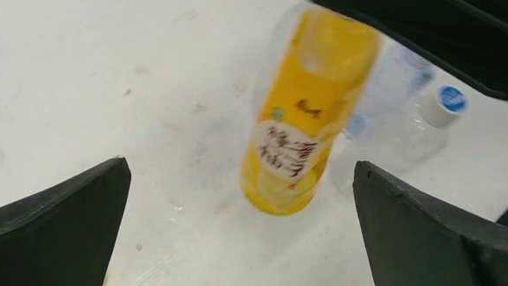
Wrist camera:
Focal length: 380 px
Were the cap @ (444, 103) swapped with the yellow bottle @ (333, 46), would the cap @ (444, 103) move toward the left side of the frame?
Yes
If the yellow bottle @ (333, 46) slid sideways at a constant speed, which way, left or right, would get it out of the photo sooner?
Right
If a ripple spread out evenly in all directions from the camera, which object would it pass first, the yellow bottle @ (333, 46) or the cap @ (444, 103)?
The yellow bottle
